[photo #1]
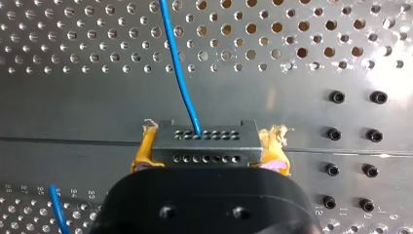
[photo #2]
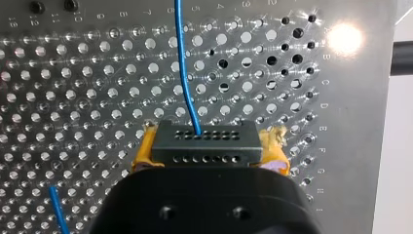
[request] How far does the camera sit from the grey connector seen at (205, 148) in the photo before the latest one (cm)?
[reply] 11.0
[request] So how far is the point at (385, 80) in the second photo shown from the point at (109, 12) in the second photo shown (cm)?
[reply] 23.3
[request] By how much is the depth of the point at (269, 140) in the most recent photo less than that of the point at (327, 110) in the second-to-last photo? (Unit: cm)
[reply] 11.3
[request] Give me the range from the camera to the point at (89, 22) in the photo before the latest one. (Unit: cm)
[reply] 25.9
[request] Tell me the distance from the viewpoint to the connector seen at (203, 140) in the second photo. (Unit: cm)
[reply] 11.5
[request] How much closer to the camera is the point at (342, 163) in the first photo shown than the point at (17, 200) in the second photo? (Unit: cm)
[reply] 6.6
